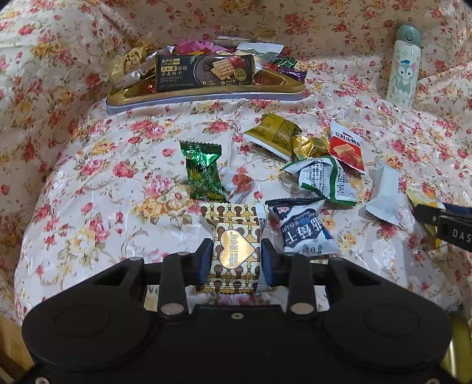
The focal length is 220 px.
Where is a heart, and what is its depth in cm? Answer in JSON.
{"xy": [234, 233], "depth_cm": 14.7}
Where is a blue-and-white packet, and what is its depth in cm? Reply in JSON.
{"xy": [304, 230], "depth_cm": 15.5}
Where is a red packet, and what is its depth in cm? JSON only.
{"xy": [345, 148], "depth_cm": 22.9}
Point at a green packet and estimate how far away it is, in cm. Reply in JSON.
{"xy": [202, 171], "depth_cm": 17.1}
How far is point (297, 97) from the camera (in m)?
0.29
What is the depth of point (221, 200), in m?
0.19
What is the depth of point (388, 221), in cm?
17.7
